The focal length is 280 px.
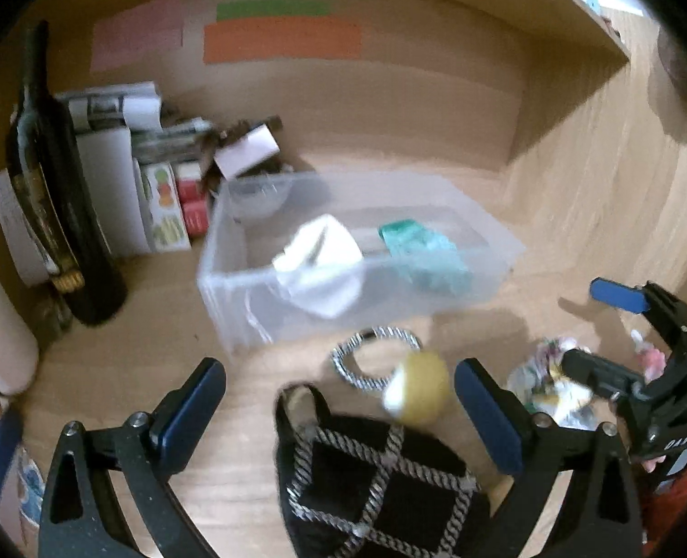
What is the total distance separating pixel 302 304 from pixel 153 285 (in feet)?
0.591

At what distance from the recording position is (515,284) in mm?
283

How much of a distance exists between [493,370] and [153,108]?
0.372m

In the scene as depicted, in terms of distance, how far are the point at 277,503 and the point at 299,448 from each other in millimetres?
45

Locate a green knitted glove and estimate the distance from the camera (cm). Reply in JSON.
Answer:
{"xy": [426, 256], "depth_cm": 18.3}

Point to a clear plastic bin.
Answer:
(498, 233)

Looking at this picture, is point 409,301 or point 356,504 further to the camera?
point 409,301

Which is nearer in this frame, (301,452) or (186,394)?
(186,394)

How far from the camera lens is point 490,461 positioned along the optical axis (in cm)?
14.0

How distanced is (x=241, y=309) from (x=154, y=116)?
19.8cm

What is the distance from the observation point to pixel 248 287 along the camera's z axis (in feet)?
0.508

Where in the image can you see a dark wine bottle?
(53,179)

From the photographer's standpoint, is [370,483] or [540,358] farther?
[540,358]

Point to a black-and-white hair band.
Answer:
(366,356)

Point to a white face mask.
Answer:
(321, 265)

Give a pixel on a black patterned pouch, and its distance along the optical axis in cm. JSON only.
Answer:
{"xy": [385, 493], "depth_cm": 11.2}

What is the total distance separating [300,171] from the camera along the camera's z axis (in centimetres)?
38.2

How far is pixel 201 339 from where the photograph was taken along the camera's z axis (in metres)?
0.201

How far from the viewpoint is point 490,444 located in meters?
0.069

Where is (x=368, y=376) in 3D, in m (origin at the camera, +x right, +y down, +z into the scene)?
(0.018, 0.070, 0.191)

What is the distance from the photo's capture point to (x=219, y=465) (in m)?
0.131

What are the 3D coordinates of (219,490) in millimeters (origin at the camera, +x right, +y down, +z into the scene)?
(-73, 126, 119)

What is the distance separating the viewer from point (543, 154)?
353 millimetres
